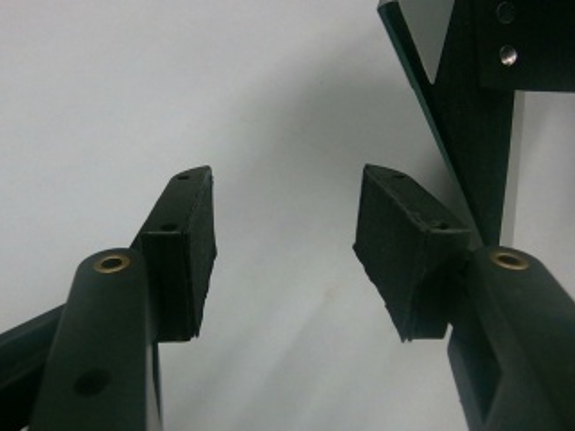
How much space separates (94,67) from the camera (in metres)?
0.249

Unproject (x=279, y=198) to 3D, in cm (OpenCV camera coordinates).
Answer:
(-0.5, -0.9, 20.9)

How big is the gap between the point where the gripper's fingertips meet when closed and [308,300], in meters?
0.081

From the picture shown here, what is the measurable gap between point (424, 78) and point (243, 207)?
104 millimetres

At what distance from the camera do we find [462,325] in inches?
2.99

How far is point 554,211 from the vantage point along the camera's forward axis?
0.242m

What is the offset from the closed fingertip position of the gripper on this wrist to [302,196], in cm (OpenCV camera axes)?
(1.0, -0.6, 10.5)

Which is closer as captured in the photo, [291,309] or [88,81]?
[291,309]

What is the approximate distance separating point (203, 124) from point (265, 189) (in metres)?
0.060

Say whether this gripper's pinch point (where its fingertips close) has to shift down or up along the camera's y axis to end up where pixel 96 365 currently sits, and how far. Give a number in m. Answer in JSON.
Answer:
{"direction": "down", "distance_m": 0.025}

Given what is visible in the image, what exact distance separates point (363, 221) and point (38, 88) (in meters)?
0.223

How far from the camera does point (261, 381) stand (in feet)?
0.496

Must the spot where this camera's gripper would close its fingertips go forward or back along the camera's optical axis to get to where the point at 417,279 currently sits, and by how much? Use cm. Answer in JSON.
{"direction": "back", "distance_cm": 2.5}

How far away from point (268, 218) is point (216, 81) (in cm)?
11.7

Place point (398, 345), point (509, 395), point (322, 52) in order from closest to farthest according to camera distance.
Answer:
1. point (509, 395)
2. point (398, 345)
3. point (322, 52)

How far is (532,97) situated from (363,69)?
0.450 feet

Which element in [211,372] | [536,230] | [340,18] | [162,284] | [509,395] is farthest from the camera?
[340,18]

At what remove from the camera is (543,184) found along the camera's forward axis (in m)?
0.256

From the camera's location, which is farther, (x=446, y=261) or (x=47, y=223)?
(x=47, y=223)

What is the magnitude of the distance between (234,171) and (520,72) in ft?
0.453

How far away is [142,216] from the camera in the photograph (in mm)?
186

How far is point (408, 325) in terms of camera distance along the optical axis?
87 mm

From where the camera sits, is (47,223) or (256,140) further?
(256,140)

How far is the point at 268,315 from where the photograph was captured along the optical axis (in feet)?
0.552

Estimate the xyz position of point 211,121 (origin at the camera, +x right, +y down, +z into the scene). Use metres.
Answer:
(-0.047, -0.058, 0.237)

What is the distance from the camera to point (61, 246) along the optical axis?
169 millimetres

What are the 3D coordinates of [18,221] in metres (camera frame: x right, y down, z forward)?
(-0.125, 0.003, 0.172)
